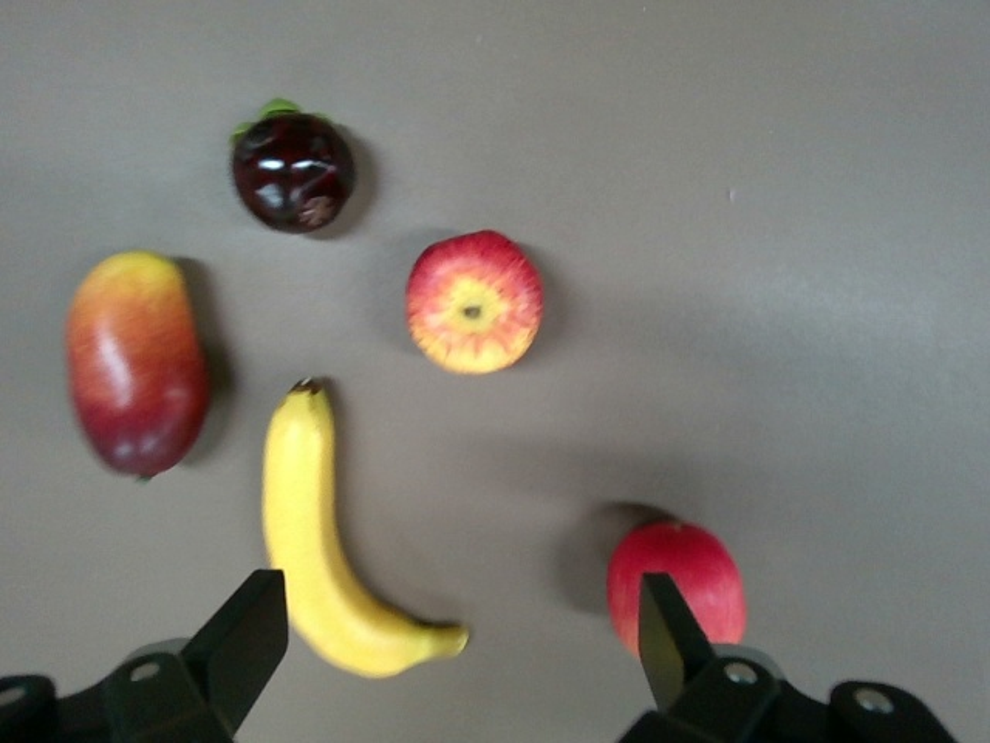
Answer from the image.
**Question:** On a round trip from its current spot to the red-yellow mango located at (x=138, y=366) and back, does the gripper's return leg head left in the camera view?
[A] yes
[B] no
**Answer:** B

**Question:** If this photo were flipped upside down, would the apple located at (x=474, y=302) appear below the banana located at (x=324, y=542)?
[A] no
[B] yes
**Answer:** B

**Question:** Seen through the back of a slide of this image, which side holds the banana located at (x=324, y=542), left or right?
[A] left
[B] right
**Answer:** B

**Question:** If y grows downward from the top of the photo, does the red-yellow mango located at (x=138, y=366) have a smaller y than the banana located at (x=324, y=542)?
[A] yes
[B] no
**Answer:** A

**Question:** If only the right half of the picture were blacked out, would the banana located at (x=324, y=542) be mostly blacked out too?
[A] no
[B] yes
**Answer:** A

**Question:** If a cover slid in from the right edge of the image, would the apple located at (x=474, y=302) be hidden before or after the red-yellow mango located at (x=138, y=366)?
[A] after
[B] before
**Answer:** B

